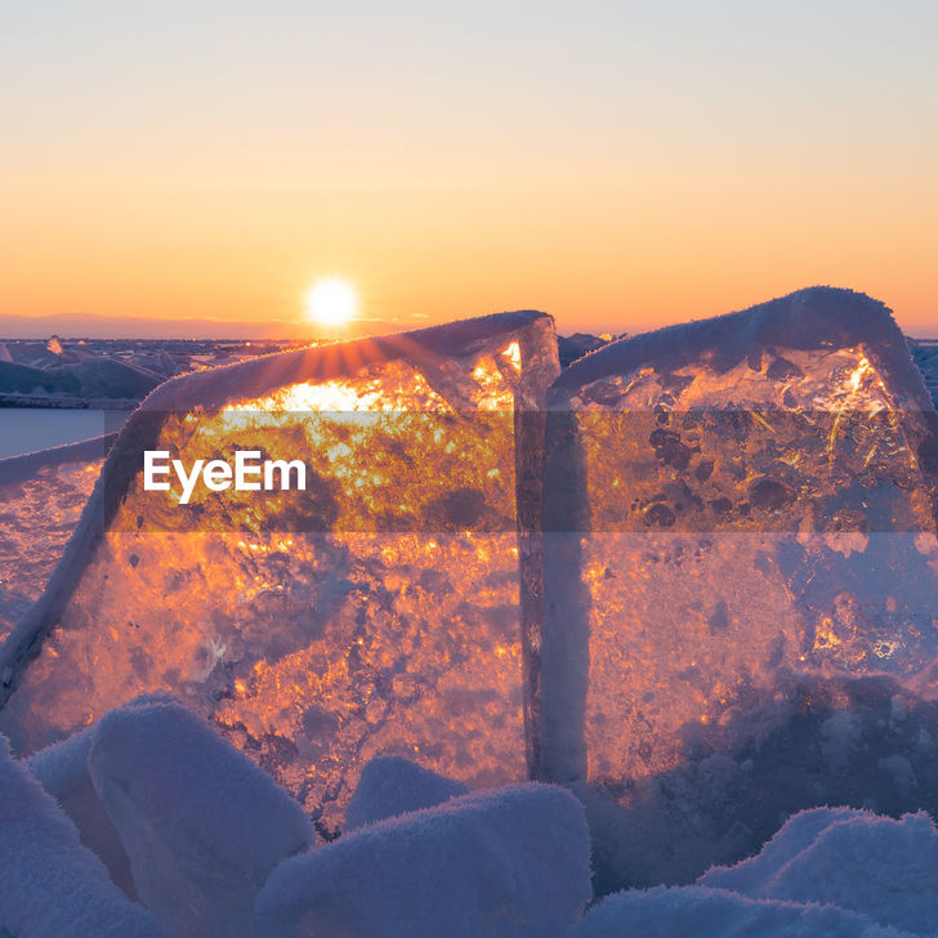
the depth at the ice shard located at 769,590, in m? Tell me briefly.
Somewhere near 2.38 m.
